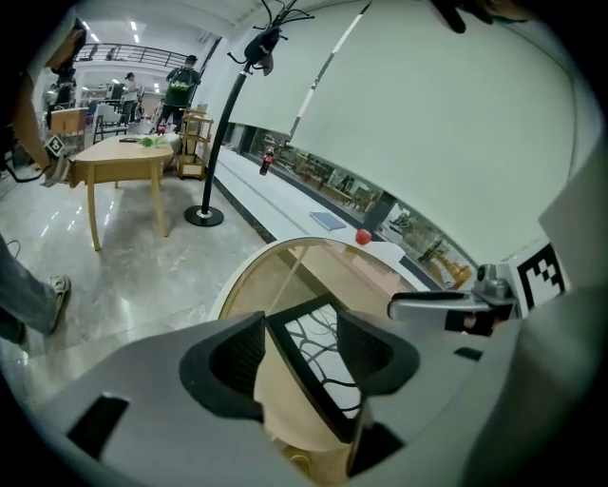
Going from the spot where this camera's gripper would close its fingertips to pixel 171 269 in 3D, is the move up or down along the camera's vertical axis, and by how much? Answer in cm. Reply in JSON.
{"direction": "down", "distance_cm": 7.0}

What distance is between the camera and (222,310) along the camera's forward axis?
138 mm

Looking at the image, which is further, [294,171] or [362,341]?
[294,171]

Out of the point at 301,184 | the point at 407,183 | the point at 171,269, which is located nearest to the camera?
the point at 171,269

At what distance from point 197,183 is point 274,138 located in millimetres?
969

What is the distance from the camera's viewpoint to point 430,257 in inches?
28.13

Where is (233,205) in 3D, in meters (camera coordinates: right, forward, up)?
(-0.666, 1.237, 0.352)

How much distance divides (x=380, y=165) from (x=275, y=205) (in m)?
0.664

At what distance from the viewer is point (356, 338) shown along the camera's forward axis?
0.071m

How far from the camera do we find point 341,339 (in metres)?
0.088

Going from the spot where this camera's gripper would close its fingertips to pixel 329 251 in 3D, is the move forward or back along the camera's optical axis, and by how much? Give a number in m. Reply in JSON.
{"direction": "forward", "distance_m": 0.301}

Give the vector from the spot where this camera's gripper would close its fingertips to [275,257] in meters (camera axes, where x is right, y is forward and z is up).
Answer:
(-0.066, 0.167, 0.026)

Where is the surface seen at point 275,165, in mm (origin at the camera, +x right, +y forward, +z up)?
(-284, 1308, 782)

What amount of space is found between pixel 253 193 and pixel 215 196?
55.1 cm

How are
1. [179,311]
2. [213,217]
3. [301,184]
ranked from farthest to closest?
[301,184] → [213,217] → [179,311]

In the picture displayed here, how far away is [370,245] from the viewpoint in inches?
26.09

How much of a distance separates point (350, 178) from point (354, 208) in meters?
0.213

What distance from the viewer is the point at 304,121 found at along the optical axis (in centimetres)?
84.8

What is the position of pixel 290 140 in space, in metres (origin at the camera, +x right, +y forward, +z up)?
(-0.109, 0.958, 0.792)

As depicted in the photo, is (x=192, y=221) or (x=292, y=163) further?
(x=292, y=163)

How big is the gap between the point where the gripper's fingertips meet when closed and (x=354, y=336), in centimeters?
4.3

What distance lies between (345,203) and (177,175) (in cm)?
185.1

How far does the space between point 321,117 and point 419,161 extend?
67.2cm

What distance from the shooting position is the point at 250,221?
3.608 feet

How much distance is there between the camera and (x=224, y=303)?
145 millimetres

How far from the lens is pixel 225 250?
0.790 m

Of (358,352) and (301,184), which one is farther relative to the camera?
(301,184)
